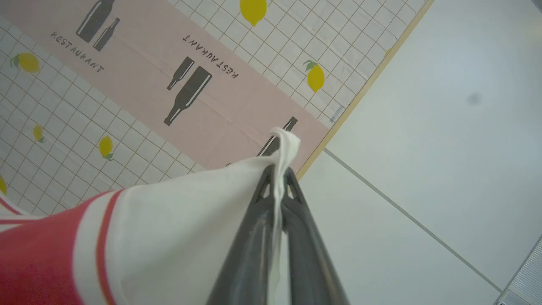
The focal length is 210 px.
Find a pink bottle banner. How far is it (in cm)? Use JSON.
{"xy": [140, 51], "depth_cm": 53.2}
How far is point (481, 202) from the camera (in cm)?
88.6
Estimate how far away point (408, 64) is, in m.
0.796
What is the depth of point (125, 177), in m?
0.552
